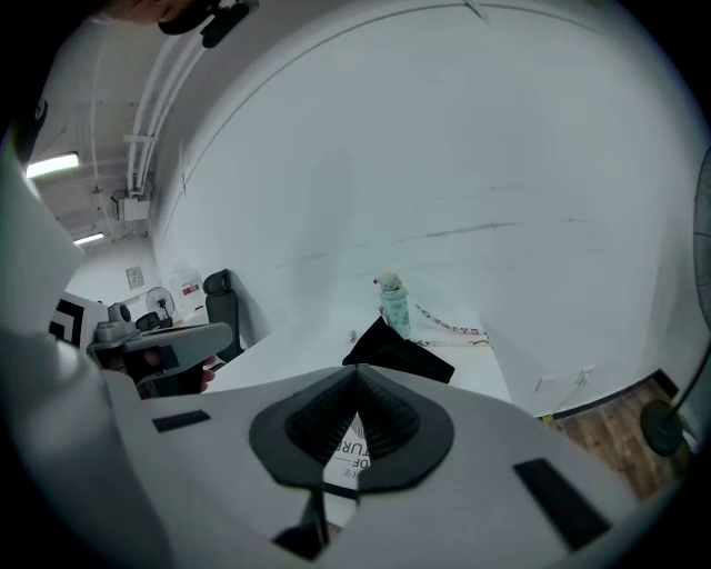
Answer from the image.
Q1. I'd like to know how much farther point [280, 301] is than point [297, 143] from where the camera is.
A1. 30.5 cm

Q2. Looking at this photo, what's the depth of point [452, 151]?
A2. 39.7 cm

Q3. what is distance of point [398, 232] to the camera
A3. 54.6 cm

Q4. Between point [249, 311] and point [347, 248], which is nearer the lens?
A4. point [347, 248]

